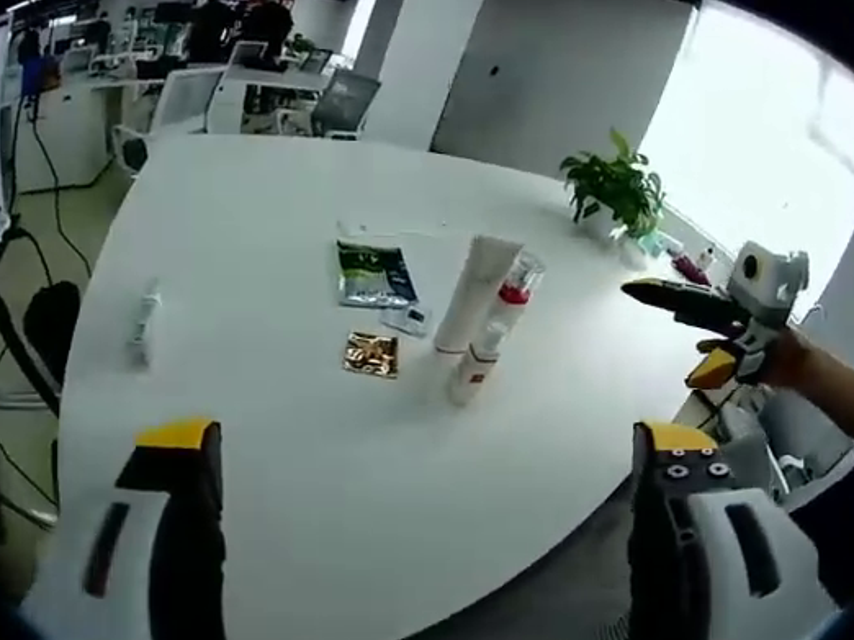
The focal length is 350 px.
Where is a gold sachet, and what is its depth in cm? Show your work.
Position in the image: (372, 356)
Edge pixels: (346, 351), (396, 358)
Apparent size = √((396 − 346)² + (358 − 351)²) = 50 px
Real size ≈ 6.2 cm
Depth = focal length × real size / apparent size = 350 × 6.2 / 50 = 43.4 cm
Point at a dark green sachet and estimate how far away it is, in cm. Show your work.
Position in the image: (375, 274)
Edge pixels: (341, 272), (410, 278)
Apparent size = √((410 − 341)² + (278 − 272)²) = 69 px
Real size ≈ 10.9 cm
Depth = focal length × real size / apparent size = 350 × 10.9 / 69 = 55.3 cm
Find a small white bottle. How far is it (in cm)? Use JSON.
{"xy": [468, 372], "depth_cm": 35.5}
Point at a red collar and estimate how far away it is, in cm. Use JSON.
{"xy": [509, 297], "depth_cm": 37.7}
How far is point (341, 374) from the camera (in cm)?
37.1
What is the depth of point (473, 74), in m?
3.353
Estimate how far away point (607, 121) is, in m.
2.309
